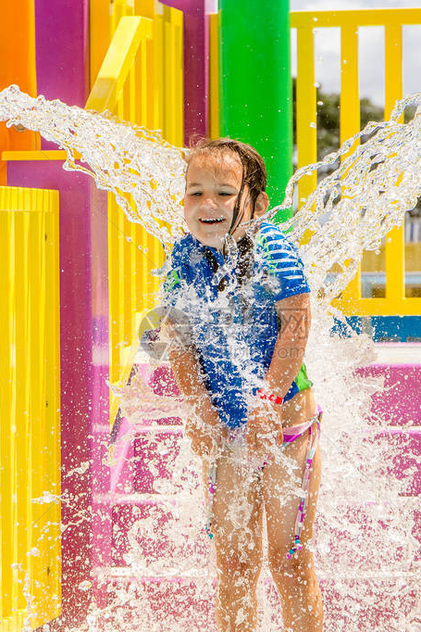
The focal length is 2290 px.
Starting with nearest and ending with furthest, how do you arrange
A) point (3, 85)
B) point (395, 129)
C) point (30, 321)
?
point (30, 321) → point (395, 129) → point (3, 85)

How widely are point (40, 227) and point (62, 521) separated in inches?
36.6

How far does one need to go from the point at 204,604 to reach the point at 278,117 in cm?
283

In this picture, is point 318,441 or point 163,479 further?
point 163,479

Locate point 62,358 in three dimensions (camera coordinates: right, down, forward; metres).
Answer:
(-0.46, 0.13, 7.05)

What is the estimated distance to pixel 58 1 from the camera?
9.82 metres

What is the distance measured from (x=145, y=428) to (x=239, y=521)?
2.18 meters

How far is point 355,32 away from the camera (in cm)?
1090

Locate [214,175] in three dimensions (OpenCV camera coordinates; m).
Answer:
(0.01, -0.34, 5.61)

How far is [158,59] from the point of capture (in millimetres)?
10284

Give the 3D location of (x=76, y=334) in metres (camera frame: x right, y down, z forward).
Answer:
(-0.41, 0.06, 7.04)

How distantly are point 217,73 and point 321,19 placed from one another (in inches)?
34.4

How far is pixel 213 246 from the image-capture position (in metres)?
5.68

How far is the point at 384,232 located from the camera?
7.41 m

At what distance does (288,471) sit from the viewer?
5563 millimetres

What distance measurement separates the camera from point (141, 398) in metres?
7.89

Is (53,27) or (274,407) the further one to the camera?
(53,27)

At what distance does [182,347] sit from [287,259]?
0.39 m

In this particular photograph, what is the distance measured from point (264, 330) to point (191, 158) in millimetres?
466

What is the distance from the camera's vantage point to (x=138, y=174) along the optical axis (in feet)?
25.1

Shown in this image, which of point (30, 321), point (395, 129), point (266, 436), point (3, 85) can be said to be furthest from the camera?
point (3, 85)

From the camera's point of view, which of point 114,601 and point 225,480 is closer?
point 225,480

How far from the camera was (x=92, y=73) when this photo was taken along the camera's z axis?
9.89 m
